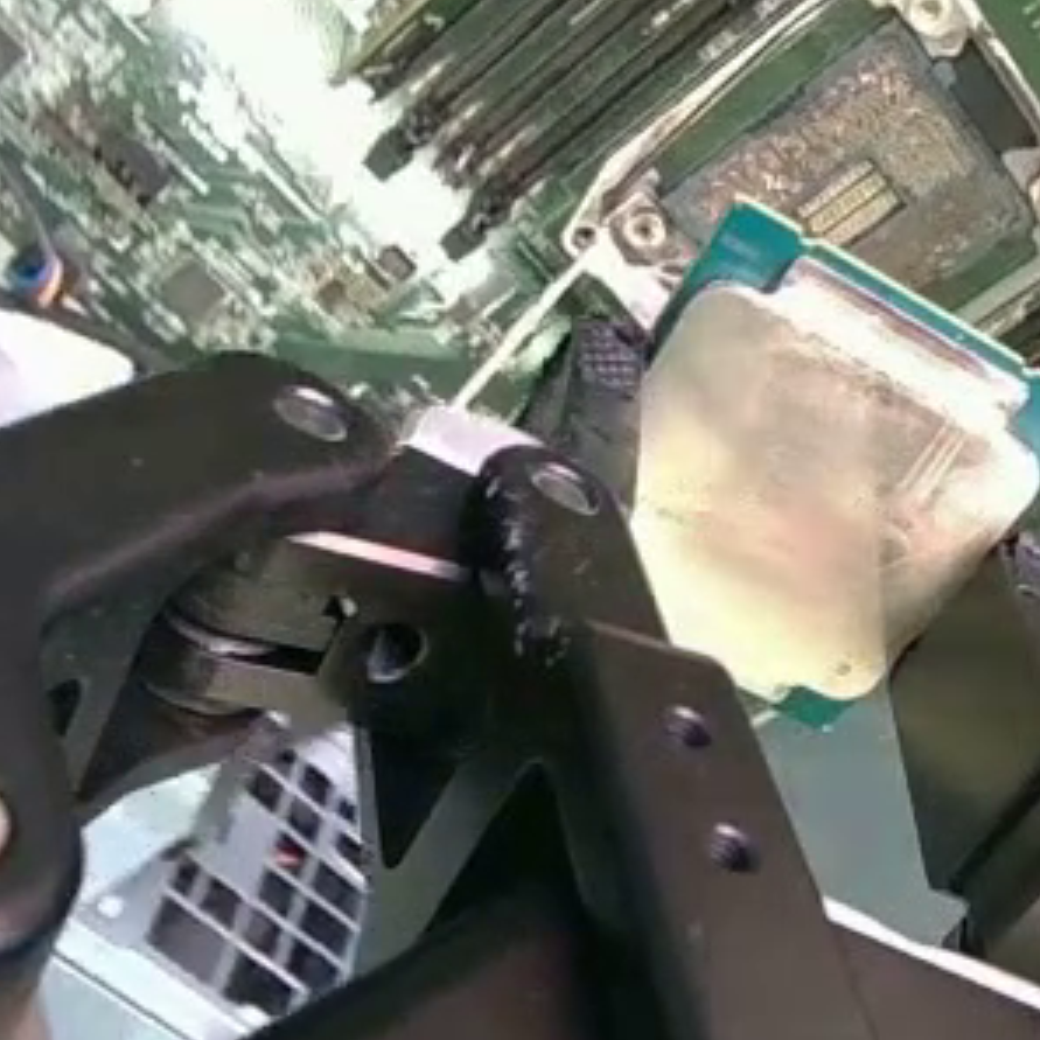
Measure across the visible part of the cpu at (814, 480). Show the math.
True span ~ 4.1 cm
Edges: (640, 377), (968, 573)
Span in pixels = sqrt((968 - 640)**2 + (573 - 377)**2) = 382 px
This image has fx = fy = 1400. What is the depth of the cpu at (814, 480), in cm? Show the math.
Distance from the camera = focal length * true span / span in pixels = 1400 * 4.1 / 382 = 15.0 cm
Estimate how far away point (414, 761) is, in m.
0.108
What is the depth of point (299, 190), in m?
0.285
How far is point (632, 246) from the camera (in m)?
0.284
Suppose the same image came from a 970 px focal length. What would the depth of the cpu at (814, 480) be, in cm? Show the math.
Distance from the camera = focal length * true span / span in pixels = 970 * 4.1 / 382 = 10.4 cm
